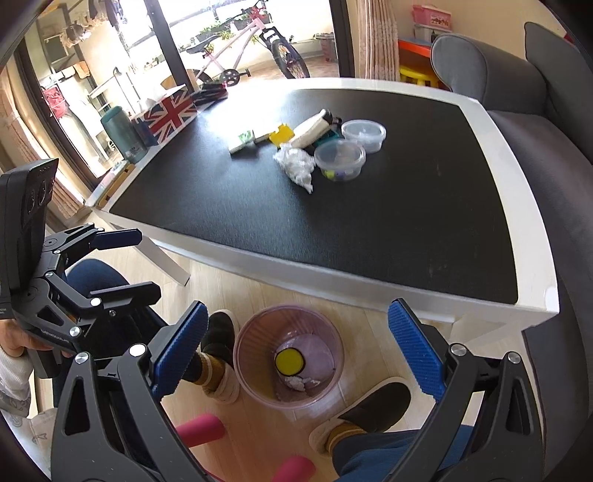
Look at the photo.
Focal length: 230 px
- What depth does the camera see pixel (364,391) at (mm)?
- 474 mm
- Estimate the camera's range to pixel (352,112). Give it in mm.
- 354 mm
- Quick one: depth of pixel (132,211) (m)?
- 0.320 m
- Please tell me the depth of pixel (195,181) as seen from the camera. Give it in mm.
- 317 mm
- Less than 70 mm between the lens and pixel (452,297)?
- nope
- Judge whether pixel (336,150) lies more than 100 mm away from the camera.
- yep
